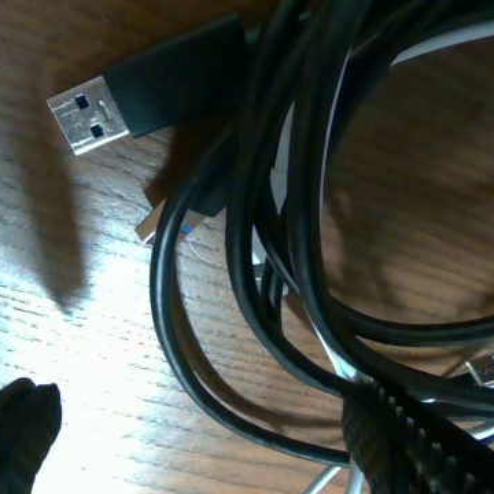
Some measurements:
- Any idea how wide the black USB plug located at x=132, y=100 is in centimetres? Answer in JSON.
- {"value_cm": 1.4}
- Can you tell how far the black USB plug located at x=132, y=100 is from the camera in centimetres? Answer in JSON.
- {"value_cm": 8.8}
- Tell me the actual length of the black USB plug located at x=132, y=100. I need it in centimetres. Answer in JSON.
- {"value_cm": 4.0}
